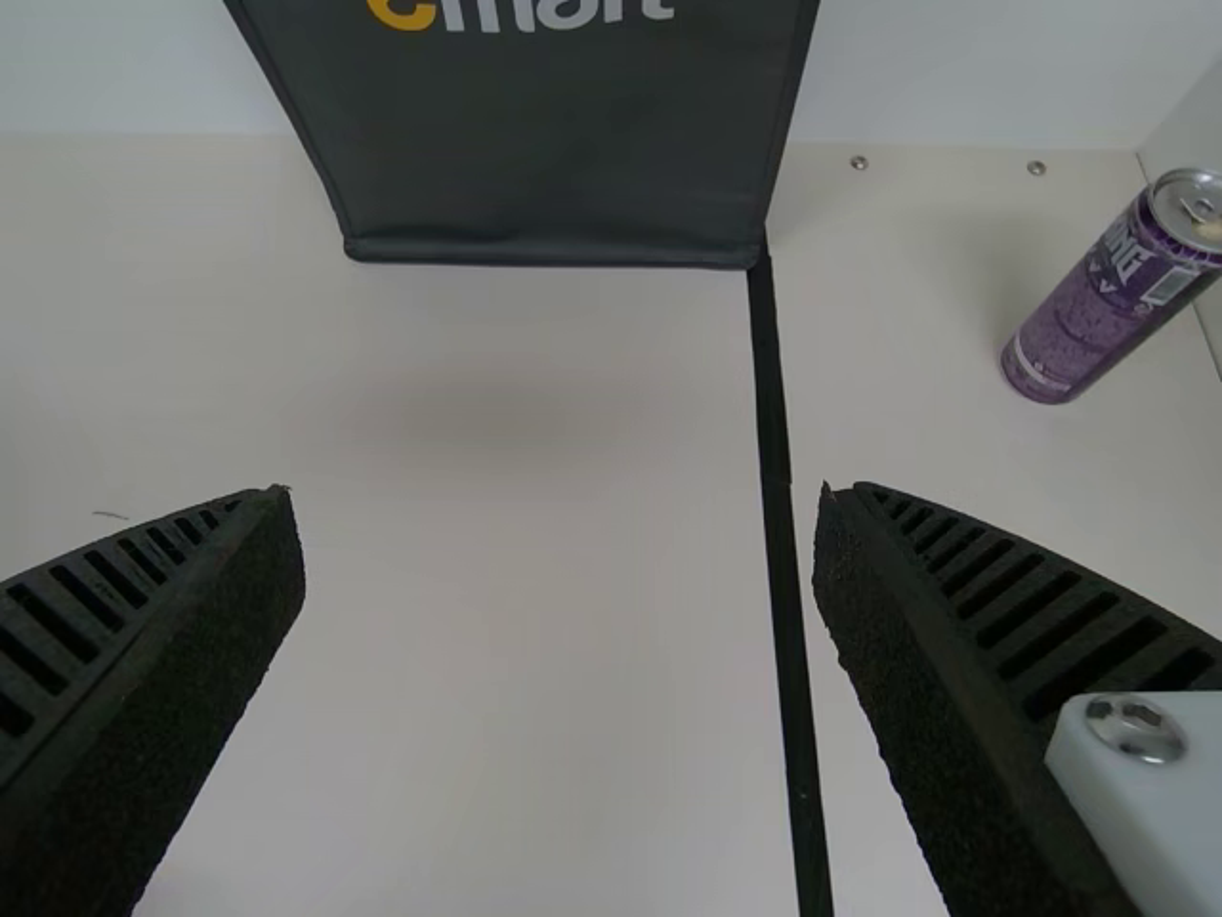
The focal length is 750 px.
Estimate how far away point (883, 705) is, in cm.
9.0
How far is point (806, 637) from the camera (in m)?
0.431
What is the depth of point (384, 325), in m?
0.518
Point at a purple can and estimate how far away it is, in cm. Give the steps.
Location: (1104, 306)
Opposite edges: (1088, 248), (1160, 328)
Size in the image = √((1160 − 1088)² + (328 − 248)²) = 108 px
Actual size ≈ 5.8 cm
Distance = focal length × actual size ÷ size in the image = 750 × 5.8 ÷ 108 = 40.3 cm
